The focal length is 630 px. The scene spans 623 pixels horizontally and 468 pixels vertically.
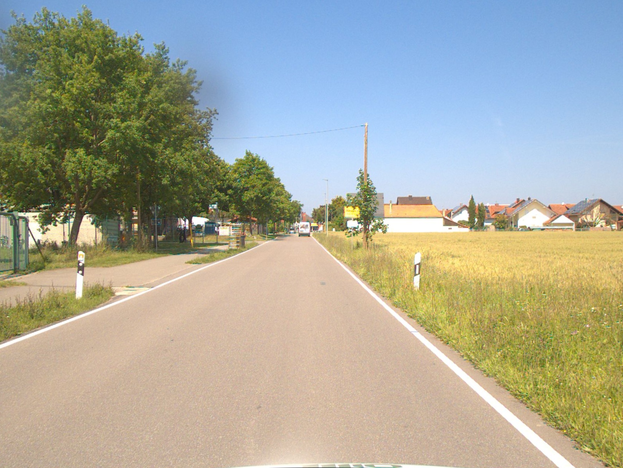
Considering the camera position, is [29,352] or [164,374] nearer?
[164,374]

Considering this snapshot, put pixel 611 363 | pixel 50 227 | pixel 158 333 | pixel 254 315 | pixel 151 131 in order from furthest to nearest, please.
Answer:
pixel 50 227 → pixel 151 131 → pixel 254 315 → pixel 158 333 → pixel 611 363

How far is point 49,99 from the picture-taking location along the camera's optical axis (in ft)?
103

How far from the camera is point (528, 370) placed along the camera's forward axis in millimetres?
6420

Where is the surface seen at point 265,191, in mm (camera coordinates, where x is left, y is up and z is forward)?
(5791, 5132, 79405)

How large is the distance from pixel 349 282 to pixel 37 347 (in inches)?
463

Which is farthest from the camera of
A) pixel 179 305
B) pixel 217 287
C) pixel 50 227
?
pixel 50 227

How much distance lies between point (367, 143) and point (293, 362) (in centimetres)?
3101

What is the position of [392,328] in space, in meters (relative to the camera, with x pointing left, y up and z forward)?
(-1.29, -1.43, 9.97)

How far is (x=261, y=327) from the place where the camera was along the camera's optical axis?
10.1 m

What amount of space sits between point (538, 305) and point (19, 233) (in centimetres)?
1771

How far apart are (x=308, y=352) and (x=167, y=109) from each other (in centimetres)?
2838

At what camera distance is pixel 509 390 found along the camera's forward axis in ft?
20.2

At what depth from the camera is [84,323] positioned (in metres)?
10.5

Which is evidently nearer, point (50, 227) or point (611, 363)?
point (611, 363)

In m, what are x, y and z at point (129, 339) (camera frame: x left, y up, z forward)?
(2.56, -1.42, 8.89)

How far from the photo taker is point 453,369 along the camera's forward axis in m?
7.11

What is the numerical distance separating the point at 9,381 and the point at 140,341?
2.42 m

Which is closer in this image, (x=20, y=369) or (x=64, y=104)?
(x=20, y=369)

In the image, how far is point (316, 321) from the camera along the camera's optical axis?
35.7ft

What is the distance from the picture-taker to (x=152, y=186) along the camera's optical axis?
4630 cm

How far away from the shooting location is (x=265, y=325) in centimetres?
1029

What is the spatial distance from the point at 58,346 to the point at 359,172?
1207 inches
